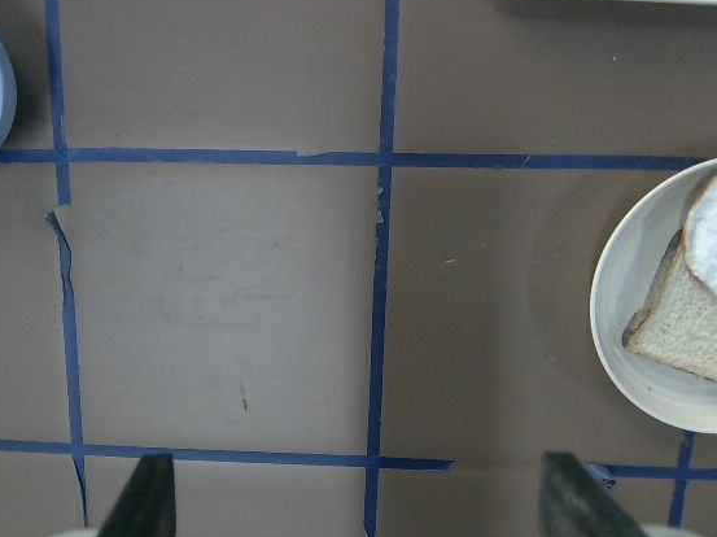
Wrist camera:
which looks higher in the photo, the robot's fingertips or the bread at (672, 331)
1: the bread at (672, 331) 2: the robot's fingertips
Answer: 1
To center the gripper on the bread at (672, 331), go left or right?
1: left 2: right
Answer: 2
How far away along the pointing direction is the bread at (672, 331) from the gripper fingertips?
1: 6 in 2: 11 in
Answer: 2
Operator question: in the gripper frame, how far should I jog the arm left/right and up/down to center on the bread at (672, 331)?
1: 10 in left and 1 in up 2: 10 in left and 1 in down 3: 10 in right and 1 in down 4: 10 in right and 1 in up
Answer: 3
